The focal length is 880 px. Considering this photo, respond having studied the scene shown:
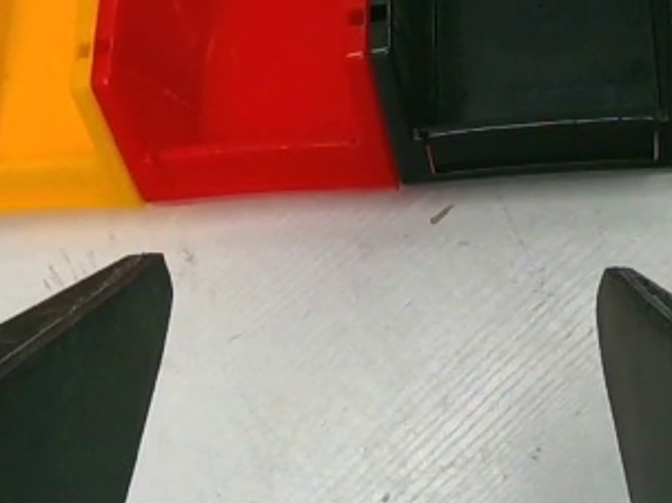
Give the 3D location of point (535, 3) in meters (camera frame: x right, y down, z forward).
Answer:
(0.092, -0.114, 0.389)

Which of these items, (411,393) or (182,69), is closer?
(411,393)

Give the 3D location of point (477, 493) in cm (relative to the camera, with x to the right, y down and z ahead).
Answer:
(5.9, 9.9, 36.4)

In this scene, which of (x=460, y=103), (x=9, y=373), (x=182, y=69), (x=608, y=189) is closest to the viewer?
(x=9, y=373)

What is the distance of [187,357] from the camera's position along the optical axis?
16.47 inches

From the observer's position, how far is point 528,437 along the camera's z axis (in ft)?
1.18

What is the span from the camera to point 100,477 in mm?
126

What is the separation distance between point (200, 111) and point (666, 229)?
226 mm

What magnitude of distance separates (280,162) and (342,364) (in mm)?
93

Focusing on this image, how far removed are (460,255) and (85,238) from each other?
0.19 metres

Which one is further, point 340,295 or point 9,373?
point 340,295

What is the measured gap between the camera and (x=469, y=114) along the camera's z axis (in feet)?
1.28

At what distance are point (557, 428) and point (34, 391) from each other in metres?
0.29

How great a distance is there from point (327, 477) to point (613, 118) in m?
0.19

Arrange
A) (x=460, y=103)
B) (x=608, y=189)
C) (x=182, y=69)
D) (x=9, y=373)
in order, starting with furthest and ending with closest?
(x=182, y=69) > (x=460, y=103) > (x=608, y=189) > (x=9, y=373)

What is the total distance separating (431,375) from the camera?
379 millimetres

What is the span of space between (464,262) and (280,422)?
0.11 m

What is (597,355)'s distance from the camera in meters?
0.36

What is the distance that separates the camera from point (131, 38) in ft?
1.25

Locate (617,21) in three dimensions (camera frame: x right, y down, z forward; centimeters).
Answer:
(12.6, -10.3, 37.5)

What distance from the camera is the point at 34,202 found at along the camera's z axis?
1.396 feet

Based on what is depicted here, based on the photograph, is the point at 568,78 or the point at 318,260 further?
the point at 318,260

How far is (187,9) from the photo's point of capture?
0.43 metres
